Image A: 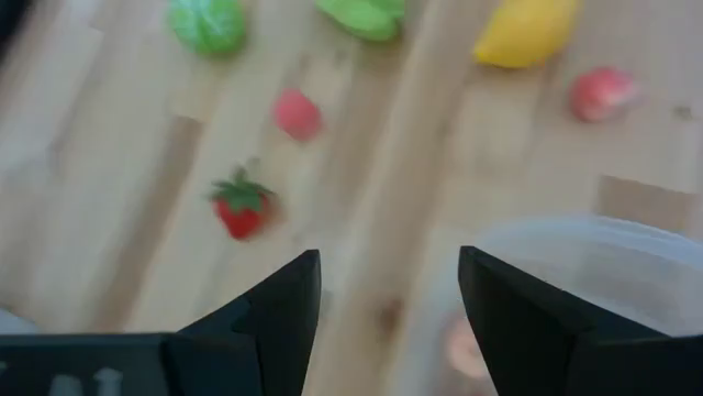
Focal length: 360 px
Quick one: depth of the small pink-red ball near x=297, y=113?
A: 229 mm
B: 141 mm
A
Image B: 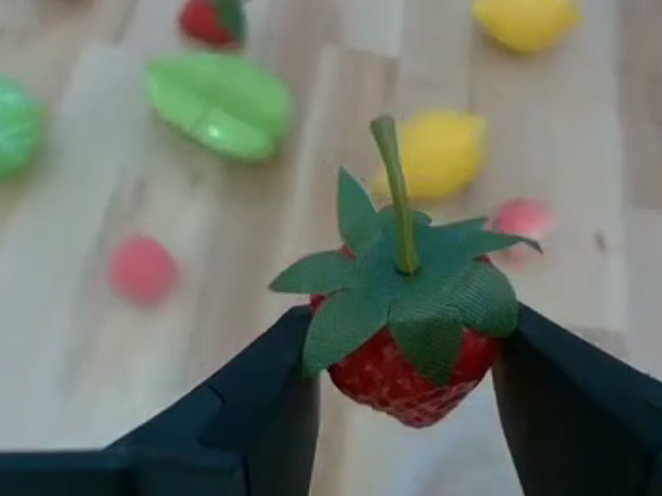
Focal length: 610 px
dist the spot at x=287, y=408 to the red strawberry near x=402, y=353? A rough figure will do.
22 mm
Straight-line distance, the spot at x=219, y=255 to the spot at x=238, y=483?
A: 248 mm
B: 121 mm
A
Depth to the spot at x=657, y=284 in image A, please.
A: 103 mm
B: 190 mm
B
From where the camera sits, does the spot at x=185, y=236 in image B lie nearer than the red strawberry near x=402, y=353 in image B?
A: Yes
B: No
B
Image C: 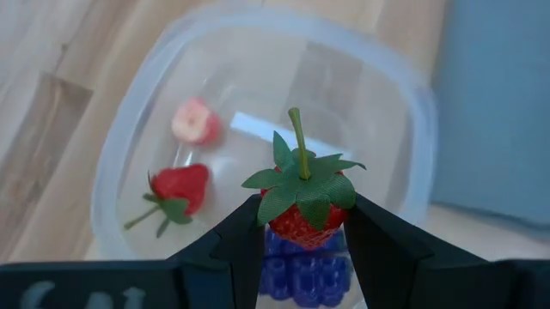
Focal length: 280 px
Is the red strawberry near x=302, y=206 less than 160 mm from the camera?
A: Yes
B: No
A
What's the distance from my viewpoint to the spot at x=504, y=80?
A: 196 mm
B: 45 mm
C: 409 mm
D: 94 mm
A
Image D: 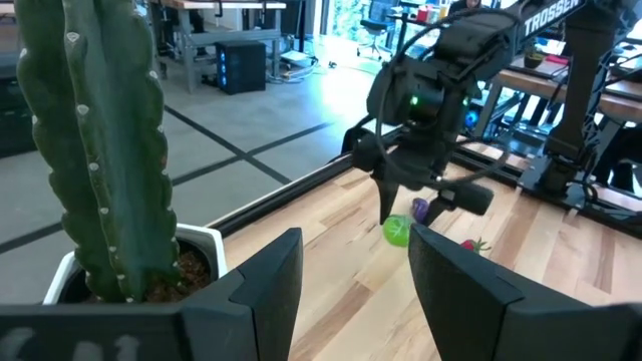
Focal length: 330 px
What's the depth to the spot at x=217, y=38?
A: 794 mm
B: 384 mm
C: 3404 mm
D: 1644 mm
C
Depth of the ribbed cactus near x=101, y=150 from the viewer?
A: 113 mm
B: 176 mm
B
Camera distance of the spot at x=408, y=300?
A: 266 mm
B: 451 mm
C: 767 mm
B
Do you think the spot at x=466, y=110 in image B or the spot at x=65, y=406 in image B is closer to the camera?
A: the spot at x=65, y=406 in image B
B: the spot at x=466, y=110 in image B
A
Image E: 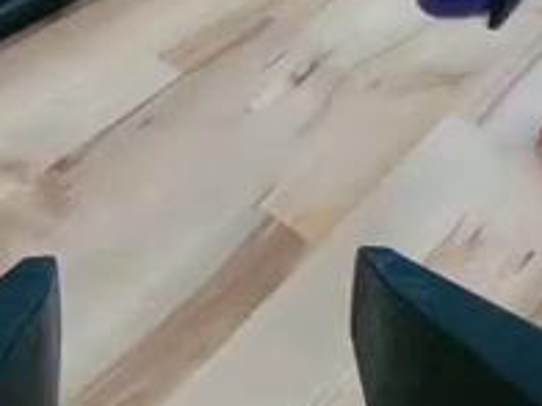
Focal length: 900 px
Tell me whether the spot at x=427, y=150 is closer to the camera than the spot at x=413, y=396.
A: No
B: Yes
A
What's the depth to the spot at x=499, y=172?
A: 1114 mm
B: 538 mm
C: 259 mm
B
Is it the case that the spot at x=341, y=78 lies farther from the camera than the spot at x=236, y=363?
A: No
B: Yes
B
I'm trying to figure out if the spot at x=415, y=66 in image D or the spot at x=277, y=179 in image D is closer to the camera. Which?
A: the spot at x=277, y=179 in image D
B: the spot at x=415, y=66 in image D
B
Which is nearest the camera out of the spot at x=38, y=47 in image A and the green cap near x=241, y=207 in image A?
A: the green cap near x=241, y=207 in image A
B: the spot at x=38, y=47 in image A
A
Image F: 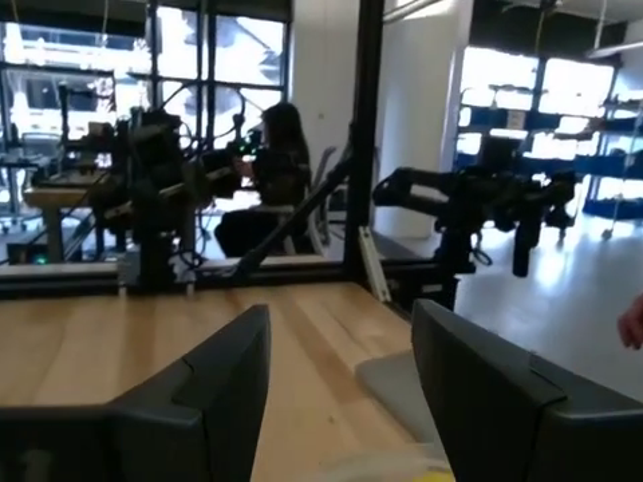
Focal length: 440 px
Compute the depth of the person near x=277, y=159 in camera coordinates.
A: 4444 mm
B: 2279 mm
B
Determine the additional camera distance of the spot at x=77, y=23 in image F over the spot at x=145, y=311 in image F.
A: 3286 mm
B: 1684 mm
A
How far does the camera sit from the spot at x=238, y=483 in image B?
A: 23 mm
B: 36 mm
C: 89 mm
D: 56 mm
D
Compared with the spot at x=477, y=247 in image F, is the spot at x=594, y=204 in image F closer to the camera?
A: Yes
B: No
B
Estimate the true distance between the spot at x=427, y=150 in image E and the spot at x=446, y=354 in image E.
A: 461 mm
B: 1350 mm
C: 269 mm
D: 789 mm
A
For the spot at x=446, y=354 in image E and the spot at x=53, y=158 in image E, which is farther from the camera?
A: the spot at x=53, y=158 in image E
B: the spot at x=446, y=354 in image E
A
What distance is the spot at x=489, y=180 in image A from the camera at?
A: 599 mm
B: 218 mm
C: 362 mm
B
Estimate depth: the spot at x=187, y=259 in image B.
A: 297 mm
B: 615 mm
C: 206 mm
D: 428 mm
A
